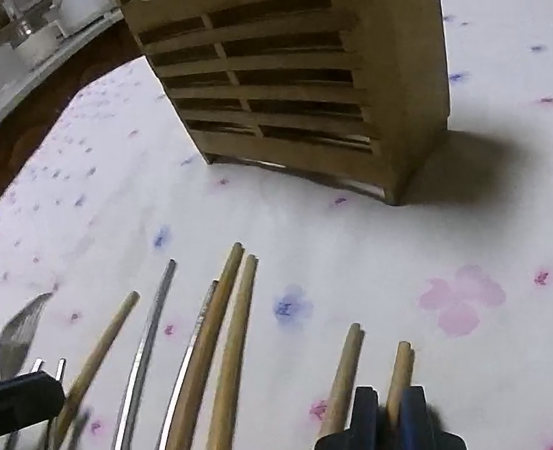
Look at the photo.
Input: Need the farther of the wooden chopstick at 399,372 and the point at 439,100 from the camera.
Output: point at 439,100
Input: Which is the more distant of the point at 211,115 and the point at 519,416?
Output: point at 211,115
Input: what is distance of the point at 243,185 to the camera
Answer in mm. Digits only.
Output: 230
